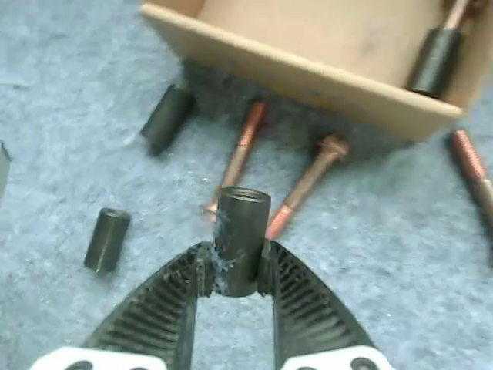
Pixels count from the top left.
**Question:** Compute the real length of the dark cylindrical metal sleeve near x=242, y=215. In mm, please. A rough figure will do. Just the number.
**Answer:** 35

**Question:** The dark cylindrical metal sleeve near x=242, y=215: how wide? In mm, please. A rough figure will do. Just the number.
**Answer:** 16

